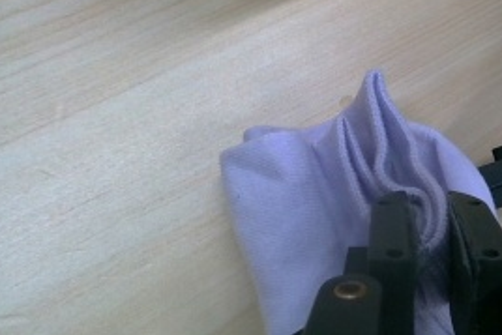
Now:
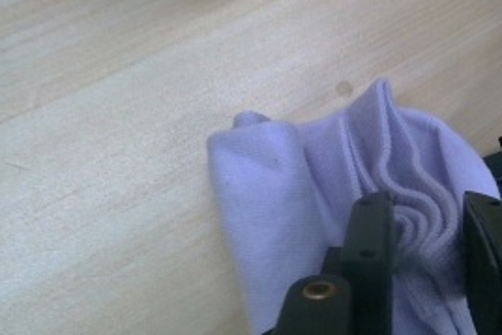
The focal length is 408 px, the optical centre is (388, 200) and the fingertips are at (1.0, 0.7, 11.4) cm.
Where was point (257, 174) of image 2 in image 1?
[263, 185]
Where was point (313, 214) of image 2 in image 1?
[318, 218]
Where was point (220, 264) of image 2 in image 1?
[229, 266]
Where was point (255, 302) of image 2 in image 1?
[268, 304]
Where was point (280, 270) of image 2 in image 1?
[288, 274]
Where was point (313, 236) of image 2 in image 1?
[320, 240]
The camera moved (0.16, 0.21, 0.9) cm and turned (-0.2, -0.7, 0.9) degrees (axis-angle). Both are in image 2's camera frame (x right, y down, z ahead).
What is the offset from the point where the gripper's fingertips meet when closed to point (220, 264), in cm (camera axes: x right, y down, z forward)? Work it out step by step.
In image 1: (229, 266)
Lens distortion: small
With the camera's turn undone = (229, 266) rotated by (0.2, 0.7, -0.9) degrees = (236, 267)
Parallax in x = 236 - 220 = 16 px
Pixels from centre = 236 - 388 = -152 px
Depth = (focal length * move right - pixels from centre * move ahead) / parallax = (408 * 0.16 - (-152) * 0.9) / 16 = (65.28 - (-136.8)) / 16 = 202.08 / 16 = 12.6 cm
Right of the camera = (x - centre x) * depth / focal length = (220 - 388) * 12.6 / 408 = -5.2 cm
Down from the camera = (y - centre y) * depth / focal length = (264 - 200) * 12.6 / 408 = 2.0 cm
From the fingertips = (right, down, depth) - fingertips = (-5.2, 2.0, 12.6) - (1.0, 0.7, 11.4) = (-6.2, 1.3, 1.2) cm
Would closing now pinch that exact spot? no
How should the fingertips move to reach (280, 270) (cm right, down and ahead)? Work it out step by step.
In image 1: (288, 274)
Lens distortion: small, but there's too little parallax to triangulate reliably
Depth by eye: about 10.2 cm
Right of the camera = (x - centre x) * depth / focal length = (280 - 388) * 10.2 / 408 = -2.7 cm
Down from the camera = (y - centre y) * depth / focal length = (270 - 200) * 10.2 / 408 = 1.8 cm
From the fingertips = (right, down, depth) - fingertips = (-2.7, 1.8, 10.2) - (1.0, 0.7, 11.4) = (-3.7, 1.1, -1.2) cm
Would closing now pinch that exact spot? maybe
